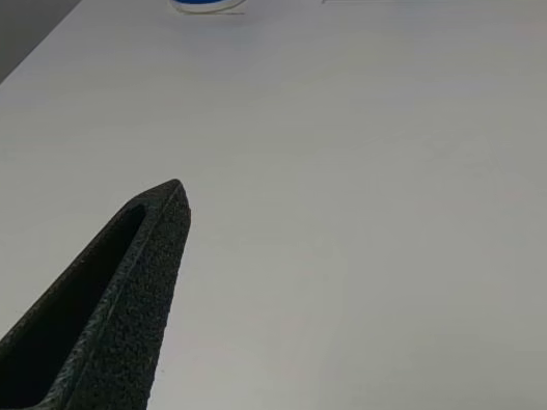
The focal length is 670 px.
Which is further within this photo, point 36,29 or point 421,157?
point 36,29

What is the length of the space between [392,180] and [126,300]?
263 millimetres

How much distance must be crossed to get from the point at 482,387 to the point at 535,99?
0.697 feet

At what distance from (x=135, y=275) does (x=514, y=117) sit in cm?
32.2

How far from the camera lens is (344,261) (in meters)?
0.308

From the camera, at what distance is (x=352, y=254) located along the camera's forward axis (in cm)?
30.9

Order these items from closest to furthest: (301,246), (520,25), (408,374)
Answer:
(408,374) < (301,246) < (520,25)

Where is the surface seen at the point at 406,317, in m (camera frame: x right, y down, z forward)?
(0.056, 0.047, 0.276)

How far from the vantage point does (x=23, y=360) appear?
88mm

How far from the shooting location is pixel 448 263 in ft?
0.967

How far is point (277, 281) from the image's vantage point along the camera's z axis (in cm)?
30.5

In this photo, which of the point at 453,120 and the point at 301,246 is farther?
the point at 453,120

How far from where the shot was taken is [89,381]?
8.5cm

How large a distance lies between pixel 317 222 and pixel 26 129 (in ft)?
0.682

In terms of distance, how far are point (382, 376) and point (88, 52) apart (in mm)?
354

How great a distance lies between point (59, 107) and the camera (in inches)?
17.98

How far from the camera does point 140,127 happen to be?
423 millimetres

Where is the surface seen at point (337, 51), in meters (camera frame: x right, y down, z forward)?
(0.046, -0.106, 0.466)

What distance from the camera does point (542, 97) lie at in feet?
1.271

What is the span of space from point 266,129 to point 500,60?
0.164 m

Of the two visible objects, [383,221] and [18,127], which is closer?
[383,221]

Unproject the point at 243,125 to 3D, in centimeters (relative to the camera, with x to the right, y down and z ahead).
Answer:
(-1.5, -4.7, 40.9)

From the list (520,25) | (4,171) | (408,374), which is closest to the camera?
(408,374)
